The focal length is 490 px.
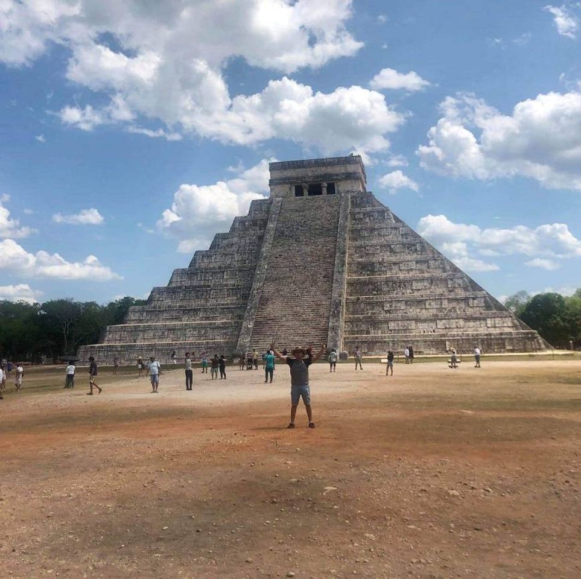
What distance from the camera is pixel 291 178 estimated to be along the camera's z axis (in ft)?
135

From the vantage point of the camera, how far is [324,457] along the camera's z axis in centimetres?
605

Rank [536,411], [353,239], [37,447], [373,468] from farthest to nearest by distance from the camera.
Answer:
[353,239], [536,411], [37,447], [373,468]

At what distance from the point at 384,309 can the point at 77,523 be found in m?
25.0

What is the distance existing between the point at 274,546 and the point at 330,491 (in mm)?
1241

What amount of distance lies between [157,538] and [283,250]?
3025cm

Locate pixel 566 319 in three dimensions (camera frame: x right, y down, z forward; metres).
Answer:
(27.33, 3.01, 48.88)

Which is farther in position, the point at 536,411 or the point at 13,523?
the point at 536,411

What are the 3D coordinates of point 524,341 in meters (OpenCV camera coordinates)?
(12.00, 2.64, 25.33)

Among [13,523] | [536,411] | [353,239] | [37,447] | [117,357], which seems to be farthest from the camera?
[353,239]

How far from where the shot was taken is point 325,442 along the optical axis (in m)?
6.82

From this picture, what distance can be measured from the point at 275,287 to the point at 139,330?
28.5 feet

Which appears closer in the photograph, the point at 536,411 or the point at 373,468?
the point at 373,468

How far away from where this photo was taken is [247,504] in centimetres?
458

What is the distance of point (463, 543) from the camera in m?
3.74

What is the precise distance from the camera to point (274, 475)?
5.39 metres

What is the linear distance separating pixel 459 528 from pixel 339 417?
4.89 metres

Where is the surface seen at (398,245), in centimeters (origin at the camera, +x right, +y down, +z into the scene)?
(714, -289, 3266)

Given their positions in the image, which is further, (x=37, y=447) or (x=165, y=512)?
(x=37, y=447)

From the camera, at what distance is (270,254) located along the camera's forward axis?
33.7 metres

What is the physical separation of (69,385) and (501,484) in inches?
662

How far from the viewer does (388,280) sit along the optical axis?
98.1 ft

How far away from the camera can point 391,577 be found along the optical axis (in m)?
3.29
